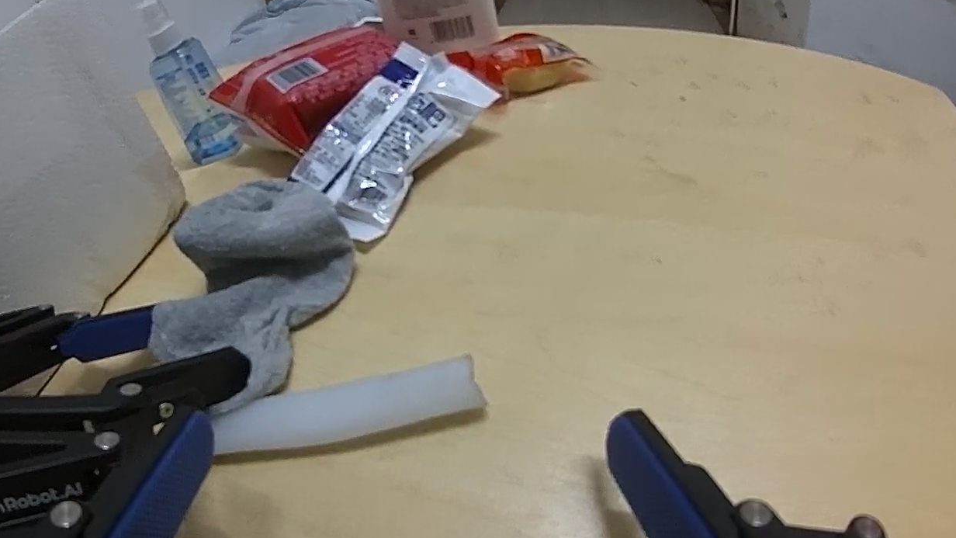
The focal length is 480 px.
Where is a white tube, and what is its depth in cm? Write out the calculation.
Pixel: (354, 407)
Opposite edges: (341, 384), (353, 438)
Span in the image = √((353 − 341)² + (438 − 384)²) = 55 px
Real span ≈ 1.8 cm
Distance from the camera = focal length × real span ÷ span in the image = 480 × 1.8 ÷ 55 = 15.7 cm
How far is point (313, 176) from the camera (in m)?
0.236
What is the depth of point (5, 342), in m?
0.131
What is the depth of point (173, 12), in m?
1.194
